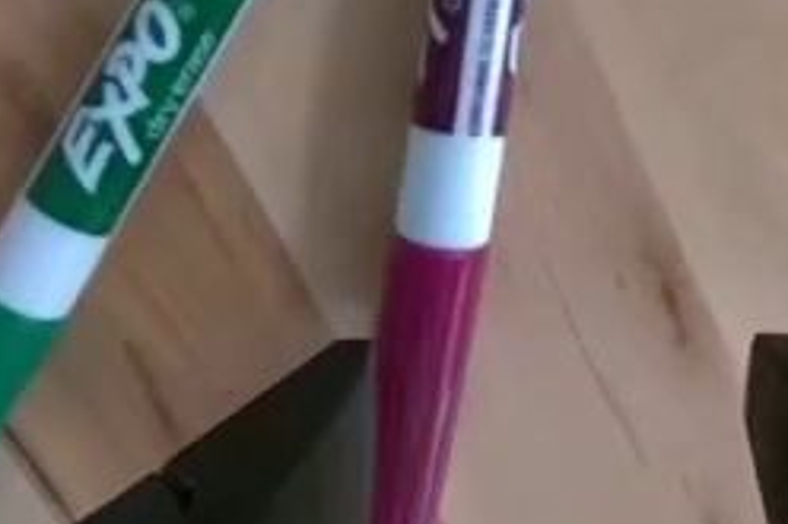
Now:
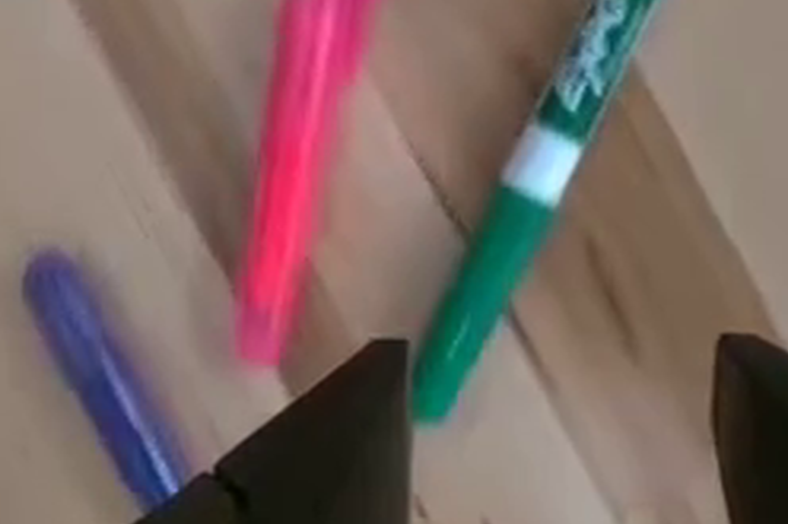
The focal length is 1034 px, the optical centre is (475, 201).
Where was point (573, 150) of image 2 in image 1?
[92, 243]
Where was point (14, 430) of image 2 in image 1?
out of view
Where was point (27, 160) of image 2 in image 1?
out of view
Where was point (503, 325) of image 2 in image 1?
out of view
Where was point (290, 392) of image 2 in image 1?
out of view
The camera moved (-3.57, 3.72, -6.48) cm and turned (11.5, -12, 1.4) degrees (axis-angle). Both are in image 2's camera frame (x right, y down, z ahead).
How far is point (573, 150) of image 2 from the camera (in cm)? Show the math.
Same point in image 1: (92, 243)
Lens distortion: small
Without the rotation = (92, 243) rotated by (-11.5, 12, -1.4) degrees = (321, 455)
Disparity in y = 455 − 150 = 305 px
Pixels from centre = 455 − 201 = 254 px
Depth = (focal length × move down − pixels from centre × move ahead) / disparity = (1034 × 3.72 − 254 × (-6.48)) / 305 = (3846.48 − (-1645.92)) / 305 = 5492.4 / 305 = 18.0 cm
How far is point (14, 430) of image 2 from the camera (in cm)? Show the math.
Same point in image 1: out of view, so can't triangulate
Estimated depth ≈ 20.6 cm
